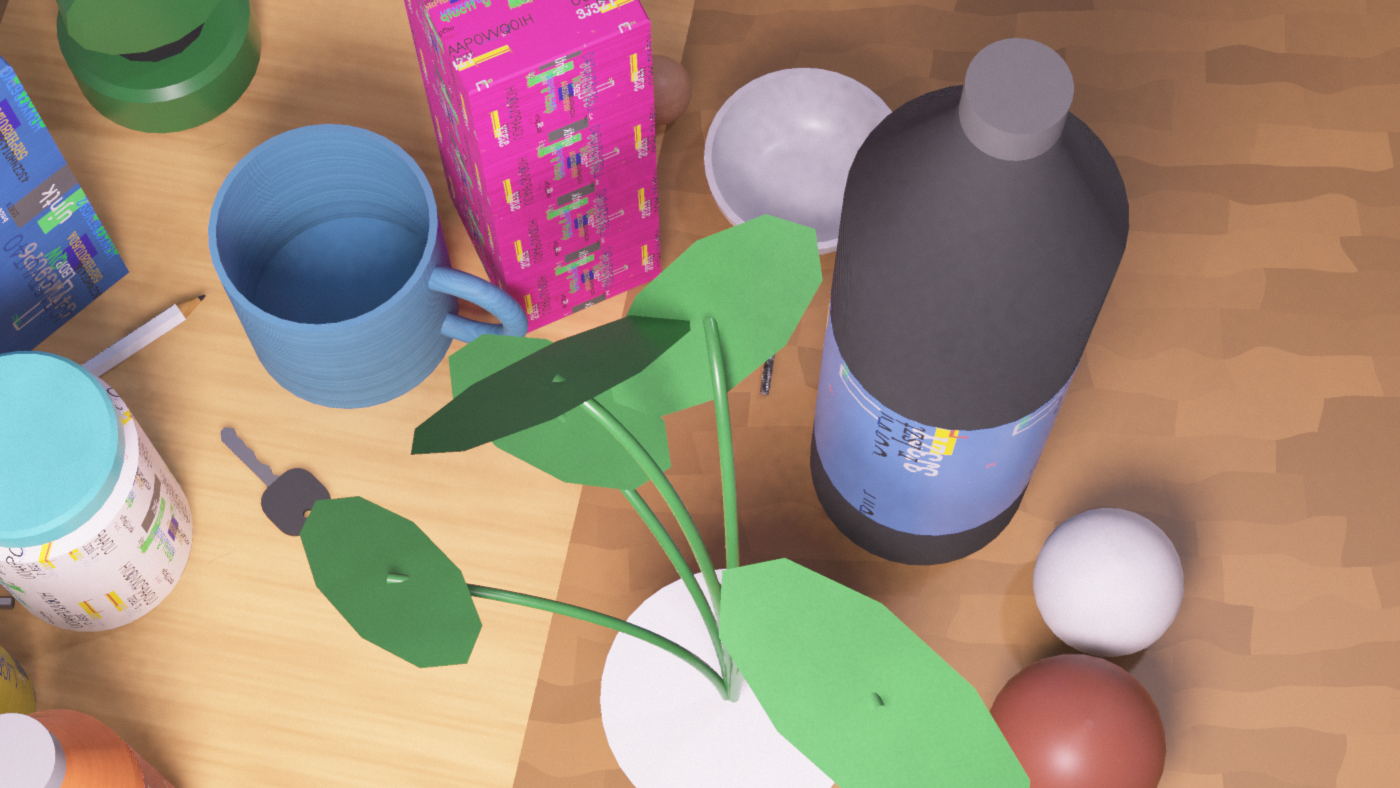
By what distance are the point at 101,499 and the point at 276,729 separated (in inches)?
5.21

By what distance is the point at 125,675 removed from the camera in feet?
2.90

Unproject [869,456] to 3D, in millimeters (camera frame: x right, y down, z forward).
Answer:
(60, 22, 808)

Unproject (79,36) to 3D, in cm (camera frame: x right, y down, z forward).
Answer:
(-24.2, -14.0, 88.6)

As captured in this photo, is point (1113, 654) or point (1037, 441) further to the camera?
point (1113, 654)

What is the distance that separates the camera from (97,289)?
0.94 meters

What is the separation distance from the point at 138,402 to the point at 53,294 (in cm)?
5.5

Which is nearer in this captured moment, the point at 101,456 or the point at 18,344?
the point at 101,456

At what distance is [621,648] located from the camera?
0.80 m

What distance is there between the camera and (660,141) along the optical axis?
3.170 ft

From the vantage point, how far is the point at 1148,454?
91.6cm

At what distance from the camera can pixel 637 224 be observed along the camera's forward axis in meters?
0.89

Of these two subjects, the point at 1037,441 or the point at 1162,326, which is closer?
the point at 1037,441

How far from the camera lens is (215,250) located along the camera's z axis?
2.817 feet

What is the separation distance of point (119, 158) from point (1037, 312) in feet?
1.50

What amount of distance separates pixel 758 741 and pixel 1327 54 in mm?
414

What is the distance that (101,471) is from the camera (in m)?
0.79
